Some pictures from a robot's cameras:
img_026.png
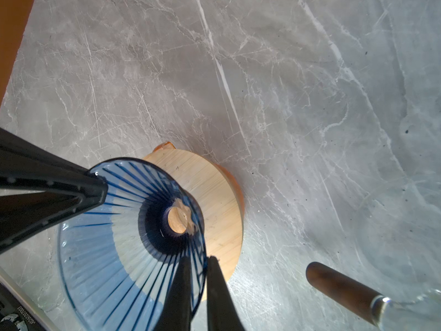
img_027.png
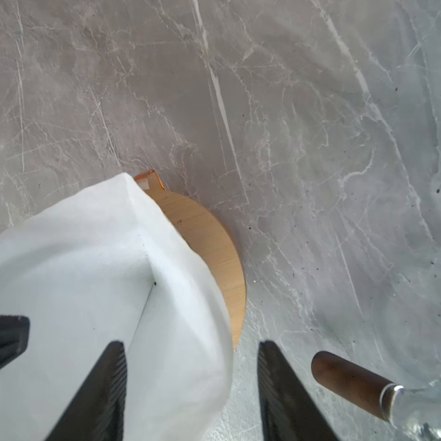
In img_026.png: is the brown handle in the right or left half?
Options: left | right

right

